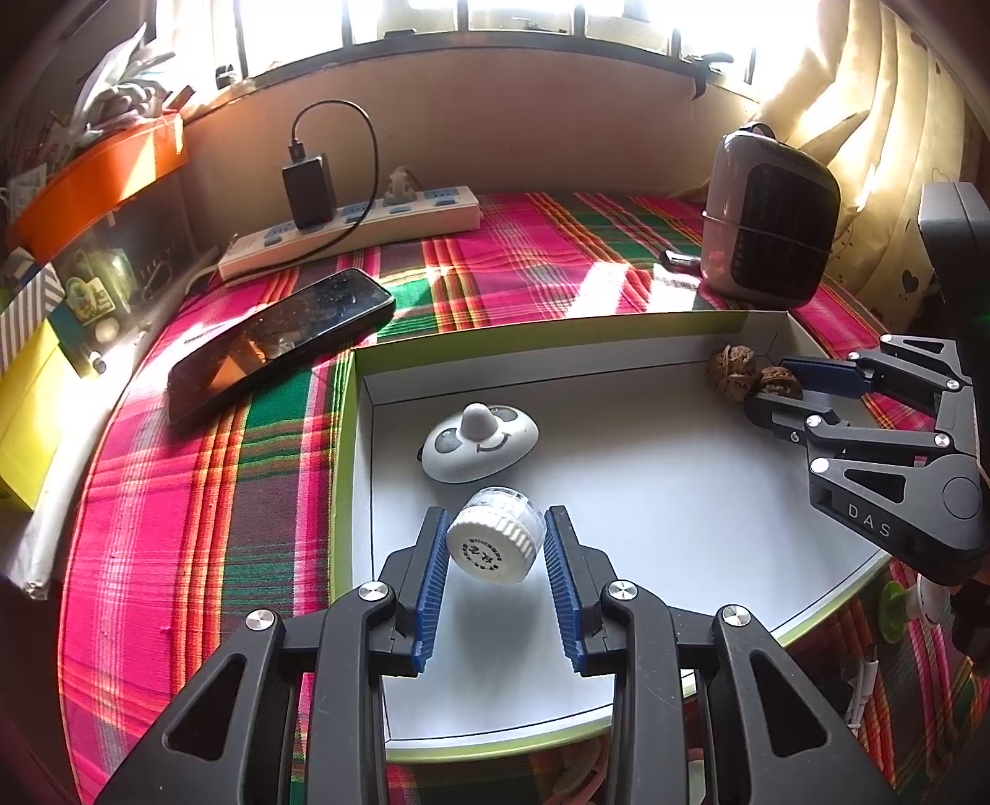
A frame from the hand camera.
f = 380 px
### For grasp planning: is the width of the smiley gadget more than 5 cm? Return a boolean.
false

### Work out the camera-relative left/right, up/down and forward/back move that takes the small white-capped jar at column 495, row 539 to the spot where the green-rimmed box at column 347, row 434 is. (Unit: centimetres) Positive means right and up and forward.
[-5.2, +2.7, +2.6]

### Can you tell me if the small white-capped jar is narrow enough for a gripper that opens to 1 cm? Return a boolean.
false

